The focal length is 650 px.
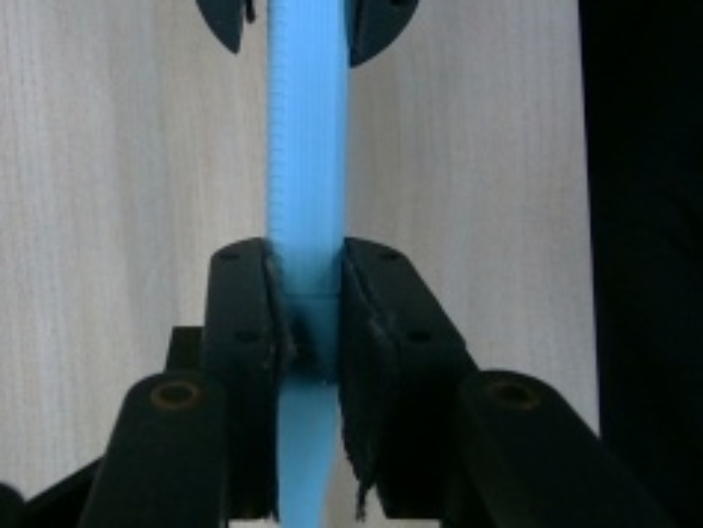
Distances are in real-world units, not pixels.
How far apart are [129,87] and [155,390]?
113 mm

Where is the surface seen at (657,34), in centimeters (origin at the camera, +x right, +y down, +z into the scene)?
(9.9, -7.6, 22.6)

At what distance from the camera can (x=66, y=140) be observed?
0.504 ft

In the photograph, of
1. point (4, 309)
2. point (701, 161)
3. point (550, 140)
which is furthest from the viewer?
point (701, 161)

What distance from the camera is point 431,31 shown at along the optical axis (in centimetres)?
16.8

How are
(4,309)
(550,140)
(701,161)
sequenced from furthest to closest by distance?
1. (701,161)
2. (550,140)
3. (4,309)

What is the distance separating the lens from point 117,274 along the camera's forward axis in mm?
158

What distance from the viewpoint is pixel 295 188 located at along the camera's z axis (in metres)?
0.087

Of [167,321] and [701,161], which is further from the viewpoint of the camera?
[701,161]

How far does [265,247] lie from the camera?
0.091 metres

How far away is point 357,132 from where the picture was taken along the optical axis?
0.166 metres

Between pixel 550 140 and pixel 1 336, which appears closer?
pixel 1 336

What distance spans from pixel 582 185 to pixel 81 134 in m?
0.130

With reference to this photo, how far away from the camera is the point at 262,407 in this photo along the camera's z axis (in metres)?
0.069

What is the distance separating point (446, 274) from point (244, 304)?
10.2 centimetres

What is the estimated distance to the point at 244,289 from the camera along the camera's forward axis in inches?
3.21

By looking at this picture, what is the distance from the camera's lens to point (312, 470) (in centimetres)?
9.7

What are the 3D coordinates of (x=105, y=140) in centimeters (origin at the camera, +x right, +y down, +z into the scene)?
(-6.2, -3.1, 15.5)

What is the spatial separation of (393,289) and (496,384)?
0.061 feet

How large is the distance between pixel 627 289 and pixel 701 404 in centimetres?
4.8

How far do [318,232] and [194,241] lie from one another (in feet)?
0.264

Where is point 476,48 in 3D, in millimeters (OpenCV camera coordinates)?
(31, -55, 170)
